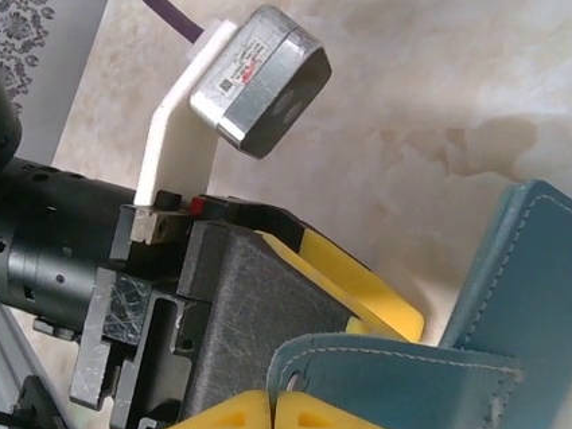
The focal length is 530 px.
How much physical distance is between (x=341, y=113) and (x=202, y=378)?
186 millimetres

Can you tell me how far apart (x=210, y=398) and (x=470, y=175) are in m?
0.145

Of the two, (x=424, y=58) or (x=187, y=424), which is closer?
(x=187, y=424)

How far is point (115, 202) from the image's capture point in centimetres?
18.2

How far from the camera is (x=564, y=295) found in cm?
15.4

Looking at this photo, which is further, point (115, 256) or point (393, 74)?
point (393, 74)

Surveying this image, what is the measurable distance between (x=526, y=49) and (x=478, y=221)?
73 mm

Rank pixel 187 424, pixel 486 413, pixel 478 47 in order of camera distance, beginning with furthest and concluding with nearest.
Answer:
pixel 478 47
pixel 486 413
pixel 187 424

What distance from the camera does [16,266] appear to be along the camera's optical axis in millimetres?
178

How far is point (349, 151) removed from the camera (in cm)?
27.4

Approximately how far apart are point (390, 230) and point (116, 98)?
1.193 ft

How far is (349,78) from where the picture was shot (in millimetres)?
287

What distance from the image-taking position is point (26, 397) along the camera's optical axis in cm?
47.3

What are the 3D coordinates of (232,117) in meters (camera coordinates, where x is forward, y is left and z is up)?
(0.163, 0.017, 0.030)

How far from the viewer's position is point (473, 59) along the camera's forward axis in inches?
9.21

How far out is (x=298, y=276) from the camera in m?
0.129

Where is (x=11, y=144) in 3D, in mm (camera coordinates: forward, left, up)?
(173, 91, 23)

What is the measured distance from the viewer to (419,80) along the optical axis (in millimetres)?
253

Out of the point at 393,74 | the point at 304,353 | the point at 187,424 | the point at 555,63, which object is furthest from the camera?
the point at 393,74

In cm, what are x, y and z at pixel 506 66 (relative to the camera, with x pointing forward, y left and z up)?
(22.2, -9.1, 6.1)

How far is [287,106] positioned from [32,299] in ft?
0.360

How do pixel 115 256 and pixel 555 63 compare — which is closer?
pixel 115 256

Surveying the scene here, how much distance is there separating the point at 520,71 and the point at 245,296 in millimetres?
156
